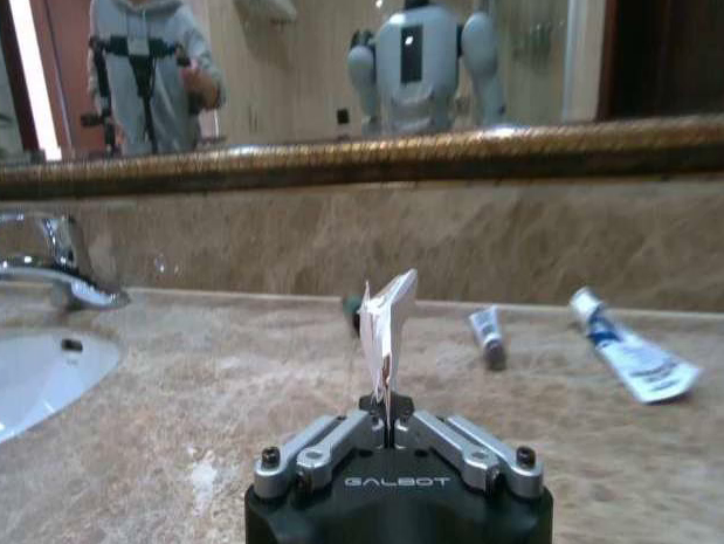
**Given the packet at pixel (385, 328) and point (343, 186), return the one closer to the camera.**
The packet at pixel (385, 328)

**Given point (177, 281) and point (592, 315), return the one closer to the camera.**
Point (592, 315)

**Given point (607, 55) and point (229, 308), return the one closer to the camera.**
Point (229, 308)

